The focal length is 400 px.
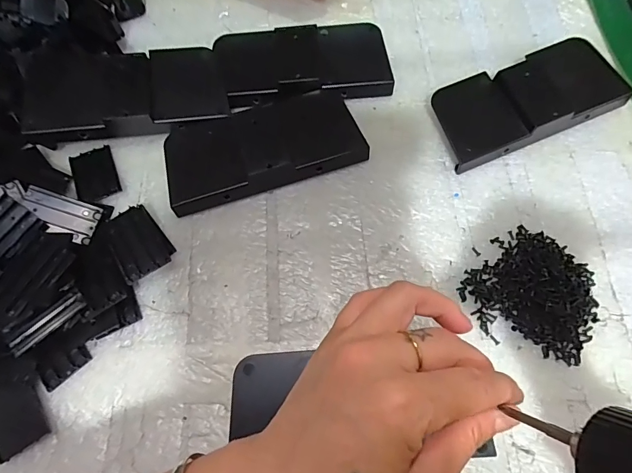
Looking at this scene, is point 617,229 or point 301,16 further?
point 301,16

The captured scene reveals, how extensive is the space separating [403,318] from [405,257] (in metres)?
0.132

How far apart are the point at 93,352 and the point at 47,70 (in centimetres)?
24.8

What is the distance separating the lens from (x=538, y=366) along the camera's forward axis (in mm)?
287

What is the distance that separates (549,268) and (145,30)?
43.5 cm

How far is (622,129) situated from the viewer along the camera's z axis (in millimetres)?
354

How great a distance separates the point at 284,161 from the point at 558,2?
0.332 metres

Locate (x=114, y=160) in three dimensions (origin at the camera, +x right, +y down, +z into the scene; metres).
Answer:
(-0.177, -0.067, 0.355)

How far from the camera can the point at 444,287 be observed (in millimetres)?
309

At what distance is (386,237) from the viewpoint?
1.067ft

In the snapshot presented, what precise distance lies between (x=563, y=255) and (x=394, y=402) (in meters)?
0.230

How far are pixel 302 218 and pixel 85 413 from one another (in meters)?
0.212

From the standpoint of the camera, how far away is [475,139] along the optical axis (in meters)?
0.333

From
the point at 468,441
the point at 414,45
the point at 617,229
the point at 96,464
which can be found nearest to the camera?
the point at 468,441

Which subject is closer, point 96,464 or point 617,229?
point 96,464

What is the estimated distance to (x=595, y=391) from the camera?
0.280 m

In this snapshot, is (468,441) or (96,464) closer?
(468,441)

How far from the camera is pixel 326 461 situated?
15.6cm

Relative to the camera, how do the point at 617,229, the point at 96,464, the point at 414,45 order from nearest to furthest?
the point at 96,464, the point at 617,229, the point at 414,45

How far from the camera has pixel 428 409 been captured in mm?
151

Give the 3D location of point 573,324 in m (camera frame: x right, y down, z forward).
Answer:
(0.185, 0.063, 0.290)

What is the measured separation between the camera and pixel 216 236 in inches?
13.03

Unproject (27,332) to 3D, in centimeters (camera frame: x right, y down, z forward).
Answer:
(-19.9, 6.6, 27.9)
